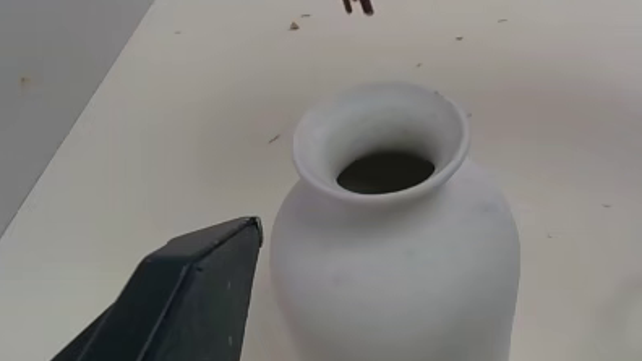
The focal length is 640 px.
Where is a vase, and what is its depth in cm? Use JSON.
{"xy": [399, 301], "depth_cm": 16.6}
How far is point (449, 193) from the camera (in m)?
0.17
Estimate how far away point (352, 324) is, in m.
0.17
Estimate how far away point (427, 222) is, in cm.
16.7
